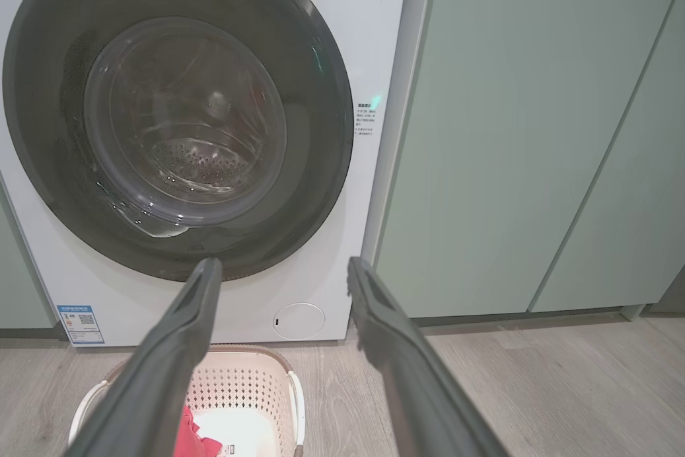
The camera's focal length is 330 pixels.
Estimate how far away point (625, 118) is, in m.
0.551
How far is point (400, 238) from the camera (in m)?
0.622
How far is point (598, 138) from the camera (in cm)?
56.6
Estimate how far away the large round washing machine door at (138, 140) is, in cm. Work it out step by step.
True size ≈ 47.8 cm
Opposite edges: (13, 140), (352, 140)
Apparent size = 352 - 13 = 339 px
Distance = focal length · true size / apparent size = 330 · 47.8 / 339 = 46.5 cm
